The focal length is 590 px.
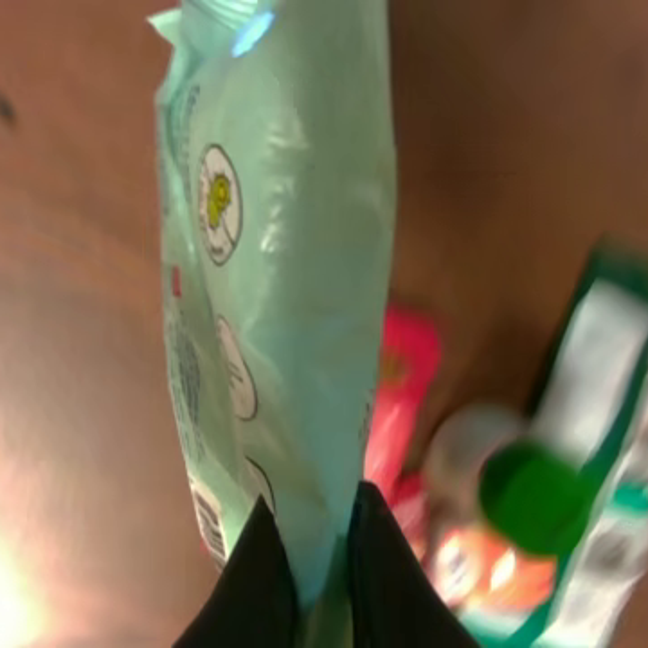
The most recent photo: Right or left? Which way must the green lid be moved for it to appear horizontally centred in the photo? left
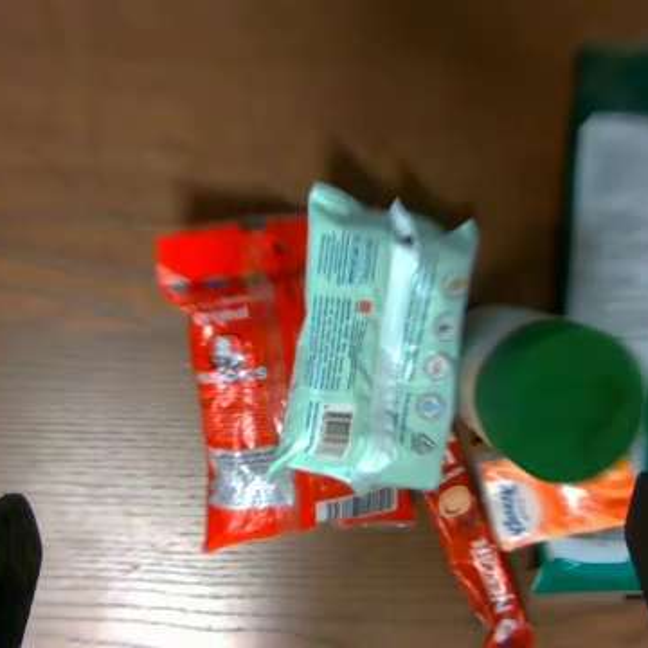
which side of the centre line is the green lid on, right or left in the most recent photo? right
